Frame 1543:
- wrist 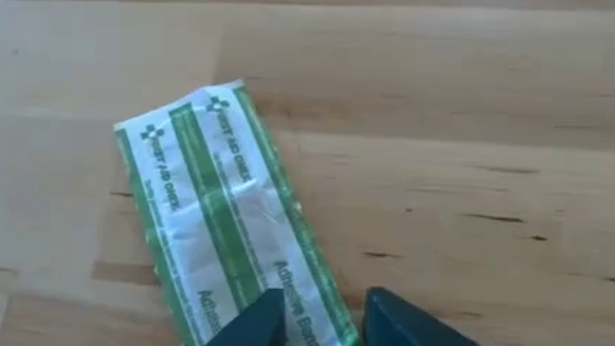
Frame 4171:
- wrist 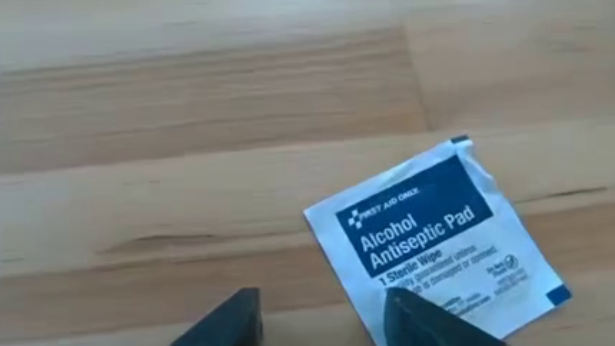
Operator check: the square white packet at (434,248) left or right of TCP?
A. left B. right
B
